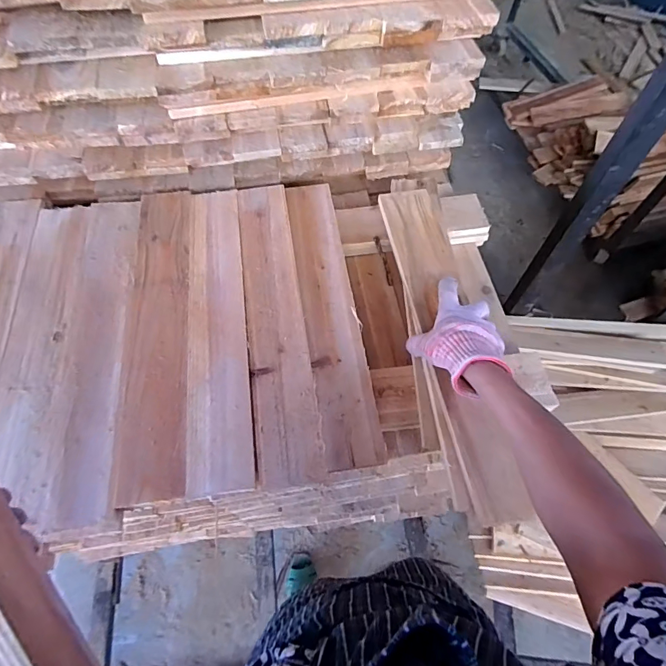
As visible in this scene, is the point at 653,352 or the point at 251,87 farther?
the point at 653,352

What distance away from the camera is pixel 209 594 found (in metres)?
1.217

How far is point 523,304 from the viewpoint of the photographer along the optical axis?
1.116 metres

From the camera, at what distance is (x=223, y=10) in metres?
0.517

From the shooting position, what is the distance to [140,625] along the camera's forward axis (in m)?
1.188

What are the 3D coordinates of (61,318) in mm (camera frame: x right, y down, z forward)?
(-383, -20, 580)

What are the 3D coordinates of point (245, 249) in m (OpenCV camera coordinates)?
(-0.138, -0.131, 0.647)

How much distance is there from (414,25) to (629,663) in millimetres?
693

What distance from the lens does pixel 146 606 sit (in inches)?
47.63

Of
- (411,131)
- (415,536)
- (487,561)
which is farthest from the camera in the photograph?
(415,536)

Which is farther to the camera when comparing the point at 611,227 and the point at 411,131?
the point at 611,227

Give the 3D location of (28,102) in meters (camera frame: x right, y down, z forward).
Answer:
(-0.416, -0.315, 0.563)

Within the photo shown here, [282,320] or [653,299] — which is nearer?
[282,320]

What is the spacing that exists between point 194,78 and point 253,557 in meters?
1.228

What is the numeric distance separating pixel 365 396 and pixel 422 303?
15.3cm

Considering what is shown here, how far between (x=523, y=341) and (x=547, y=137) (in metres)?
1.235

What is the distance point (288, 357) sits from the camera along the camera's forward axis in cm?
56.5

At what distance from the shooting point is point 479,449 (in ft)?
1.599

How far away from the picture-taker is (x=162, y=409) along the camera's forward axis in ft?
1.728

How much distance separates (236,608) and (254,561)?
0.424 feet

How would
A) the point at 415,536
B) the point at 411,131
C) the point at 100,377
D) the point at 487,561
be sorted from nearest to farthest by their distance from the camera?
1. the point at 100,377
2. the point at 411,131
3. the point at 487,561
4. the point at 415,536

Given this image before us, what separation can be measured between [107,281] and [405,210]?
469 millimetres

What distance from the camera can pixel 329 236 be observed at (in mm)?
678
